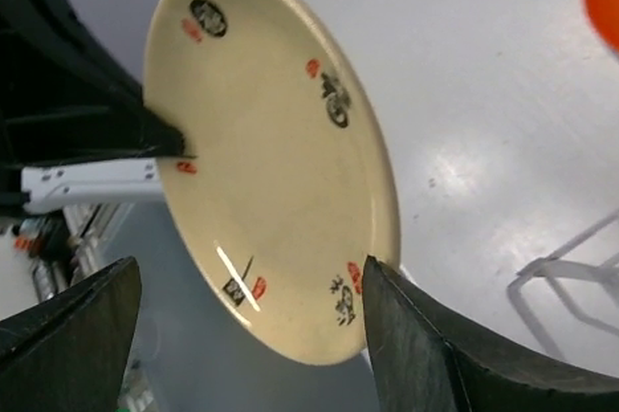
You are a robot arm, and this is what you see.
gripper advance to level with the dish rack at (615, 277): 15.1 centimeters
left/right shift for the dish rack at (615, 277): right: 29.4 centimeters
